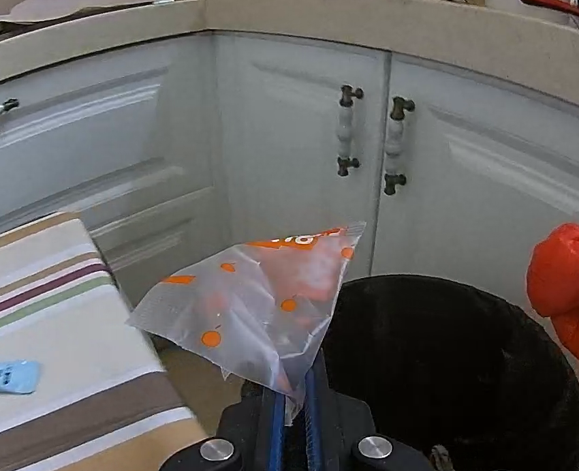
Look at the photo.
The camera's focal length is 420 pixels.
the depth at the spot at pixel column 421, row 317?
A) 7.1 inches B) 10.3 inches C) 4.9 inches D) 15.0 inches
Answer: D) 15.0 inches
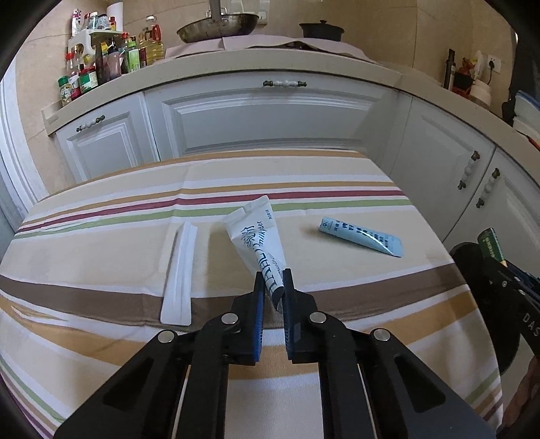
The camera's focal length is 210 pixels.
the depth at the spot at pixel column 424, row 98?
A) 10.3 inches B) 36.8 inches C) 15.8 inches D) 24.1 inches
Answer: C) 15.8 inches
